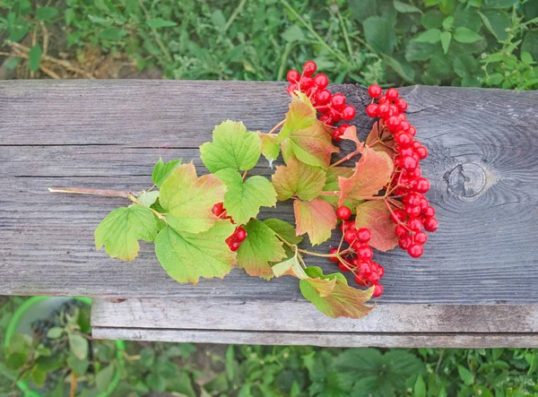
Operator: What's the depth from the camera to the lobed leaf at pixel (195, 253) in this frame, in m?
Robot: 0.521 m
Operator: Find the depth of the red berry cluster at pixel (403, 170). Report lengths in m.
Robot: 0.535 m
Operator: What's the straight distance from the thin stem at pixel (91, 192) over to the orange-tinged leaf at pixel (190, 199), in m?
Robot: 0.102 m
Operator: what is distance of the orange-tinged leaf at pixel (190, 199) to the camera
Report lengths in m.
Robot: 0.513 m
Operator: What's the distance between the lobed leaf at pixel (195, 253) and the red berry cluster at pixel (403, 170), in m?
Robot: 0.160 m
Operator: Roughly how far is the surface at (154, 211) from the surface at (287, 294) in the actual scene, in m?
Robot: 0.125 m
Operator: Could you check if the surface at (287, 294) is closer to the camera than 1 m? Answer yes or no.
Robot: yes
